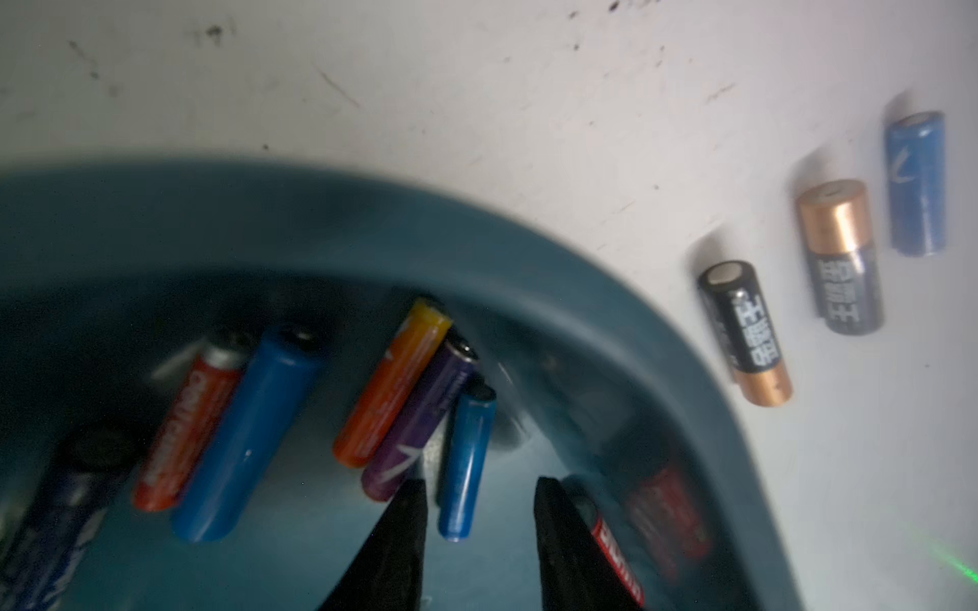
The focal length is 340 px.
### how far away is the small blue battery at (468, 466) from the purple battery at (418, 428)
1.8 cm.

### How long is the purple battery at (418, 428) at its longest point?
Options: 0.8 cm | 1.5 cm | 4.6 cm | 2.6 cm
4.6 cm

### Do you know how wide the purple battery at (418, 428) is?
1.0 cm.

